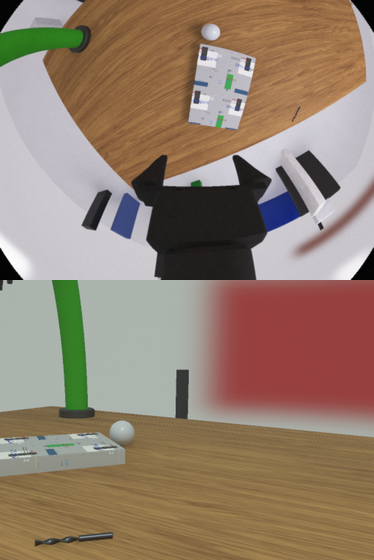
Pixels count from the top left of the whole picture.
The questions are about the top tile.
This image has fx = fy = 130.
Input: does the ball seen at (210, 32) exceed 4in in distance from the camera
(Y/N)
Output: Y.
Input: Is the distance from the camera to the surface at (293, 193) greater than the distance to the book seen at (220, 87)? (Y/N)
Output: Y.
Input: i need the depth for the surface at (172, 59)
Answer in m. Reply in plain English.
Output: The surface at (172, 59) has a depth from the camera of 0.288m.
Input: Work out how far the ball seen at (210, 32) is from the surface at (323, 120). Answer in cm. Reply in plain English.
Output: The ball seen at (210, 32) and the surface at (323, 120) sit about 224.5cm from each other.
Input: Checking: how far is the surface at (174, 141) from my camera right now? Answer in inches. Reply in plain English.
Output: In this image, the depth of the surface at (174, 141) is roughly 16.1in.
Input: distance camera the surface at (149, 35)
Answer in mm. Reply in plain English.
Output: The camera sees the surface at (149, 35) at a depth of 253mm.
